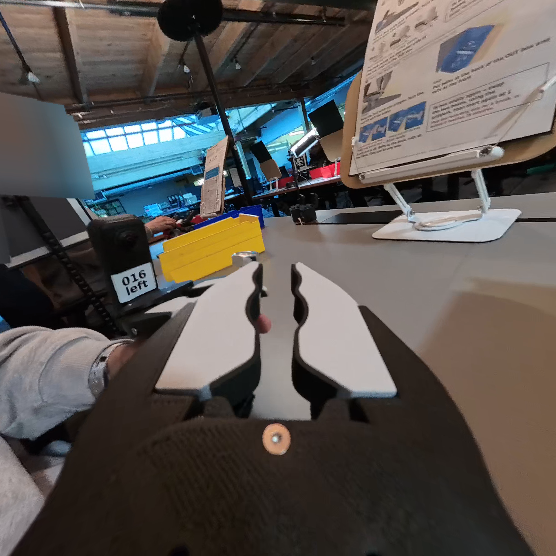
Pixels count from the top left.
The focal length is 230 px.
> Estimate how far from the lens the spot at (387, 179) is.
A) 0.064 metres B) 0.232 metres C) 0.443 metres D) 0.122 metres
C)
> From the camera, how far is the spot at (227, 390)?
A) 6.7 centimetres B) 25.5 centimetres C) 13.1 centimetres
A)
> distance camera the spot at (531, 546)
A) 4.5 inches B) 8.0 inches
A)
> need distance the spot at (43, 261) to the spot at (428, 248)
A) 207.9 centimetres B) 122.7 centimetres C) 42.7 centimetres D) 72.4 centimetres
B)
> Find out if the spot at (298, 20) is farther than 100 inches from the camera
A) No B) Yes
B)
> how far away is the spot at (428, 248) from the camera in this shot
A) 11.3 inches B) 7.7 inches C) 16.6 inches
C)
